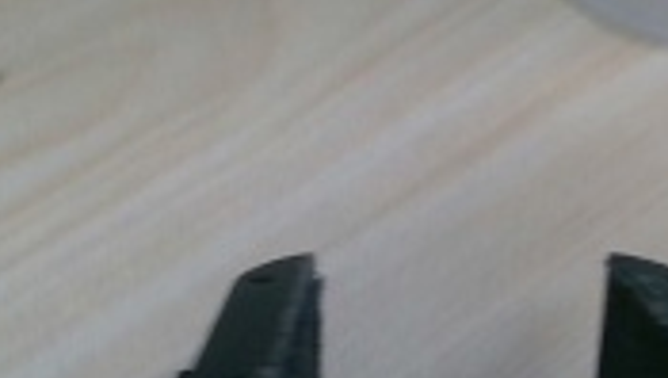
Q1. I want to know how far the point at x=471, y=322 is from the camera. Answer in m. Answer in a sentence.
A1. The distance between the lens and the point at x=471, y=322 is 0.133 meters.

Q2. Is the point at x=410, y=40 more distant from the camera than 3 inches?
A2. yes

